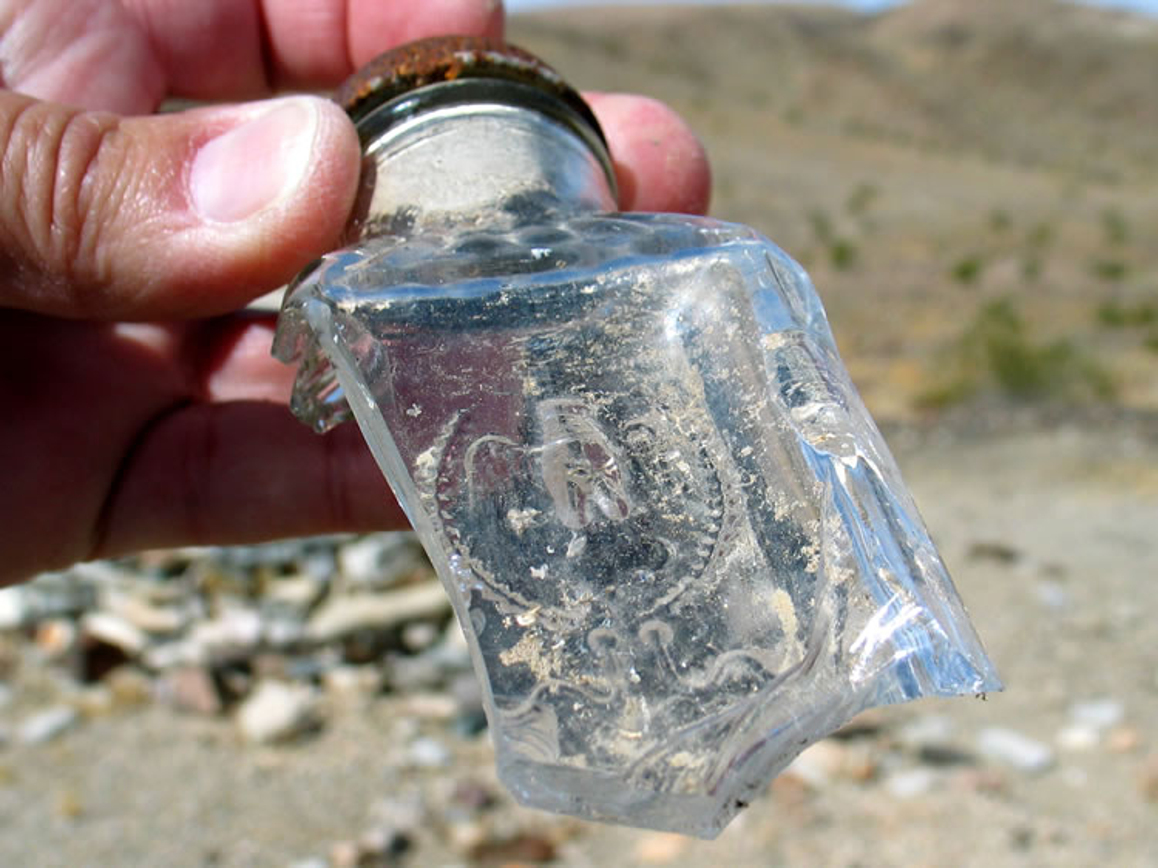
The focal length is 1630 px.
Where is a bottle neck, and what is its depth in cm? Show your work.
Position in the image: (476, 166)
Edges: (362, 172), (609, 162)
Apparent size = √((609 - 362)² + (172 - 162)²) = 247 px
Real size ≈ 2.5 cm
Depth = focal length · real size / apparent size = 1630 · 2.5 / 247 = 16.5 cm
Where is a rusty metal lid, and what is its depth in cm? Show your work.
Position in the image: (457, 70)
Edges: (355, 73), (590, 107)
Apparent size = √((590 - 355)² + (107 - 73)²) = 237 px
Real size ≈ 2.4 cm
Depth = focal length · real size / apparent size = 1630 · 2.4 / 237 = 16.5 cm
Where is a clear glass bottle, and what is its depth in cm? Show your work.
Position in the image: (615, 453)
Edges: (368, 70), (800, 749)
Apparent size = √((800 - 368)² + (749 - 70)²) = 805 px
Real size ≈ 7.4 cm
Depth = focal length · real size / apparent size = 1630 · 7.4 / 805 = 15.0 cm
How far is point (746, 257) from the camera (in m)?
0.157
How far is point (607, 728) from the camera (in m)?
0.138
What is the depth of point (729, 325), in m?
0.155
